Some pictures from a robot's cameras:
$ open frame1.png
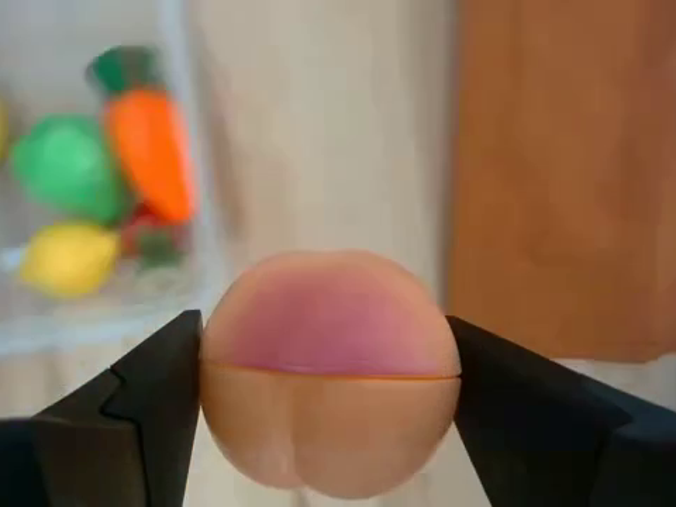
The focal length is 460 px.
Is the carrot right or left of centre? left
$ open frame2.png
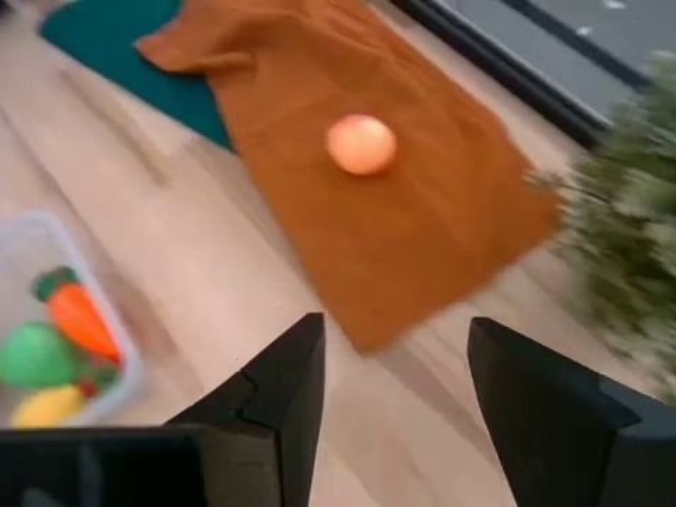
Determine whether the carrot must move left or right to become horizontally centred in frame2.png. right
